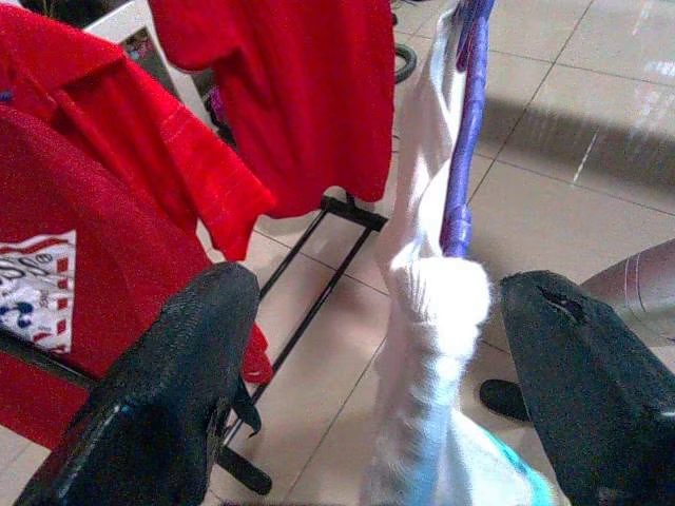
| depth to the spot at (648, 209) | 105.2 cm |
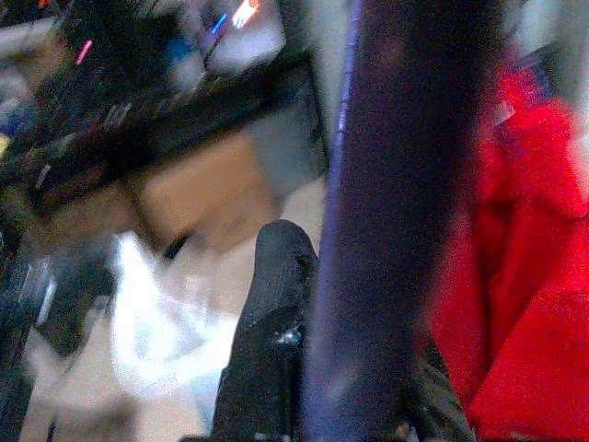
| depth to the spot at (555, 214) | 26.8 cm |
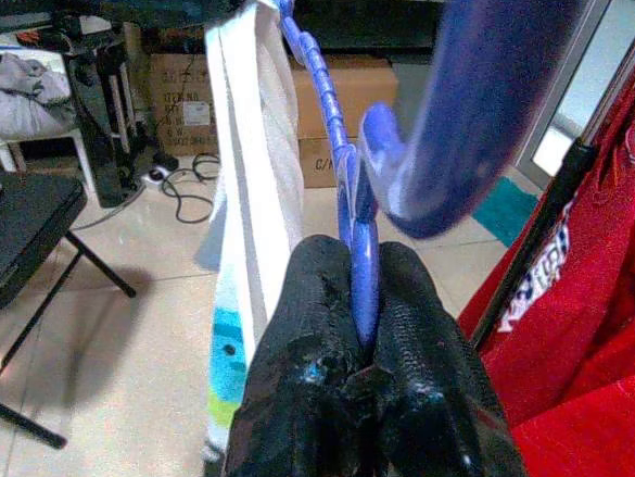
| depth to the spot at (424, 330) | 6.4 cm |
